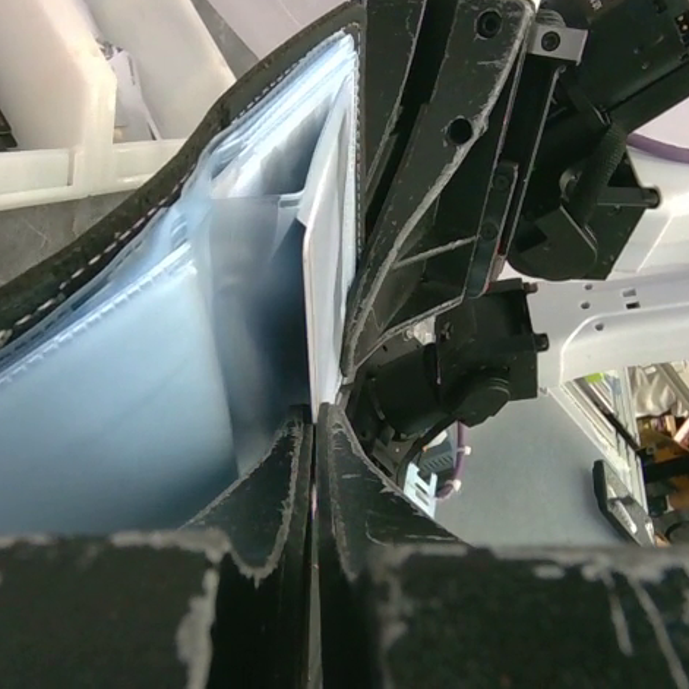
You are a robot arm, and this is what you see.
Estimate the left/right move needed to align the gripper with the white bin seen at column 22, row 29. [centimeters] left: 16.0 centimeters
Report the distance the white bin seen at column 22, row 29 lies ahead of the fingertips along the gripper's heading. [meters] roughly 0.267 meters
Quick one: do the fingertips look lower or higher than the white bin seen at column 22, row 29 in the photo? lower
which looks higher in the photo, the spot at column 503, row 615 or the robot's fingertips the robot's fingertips
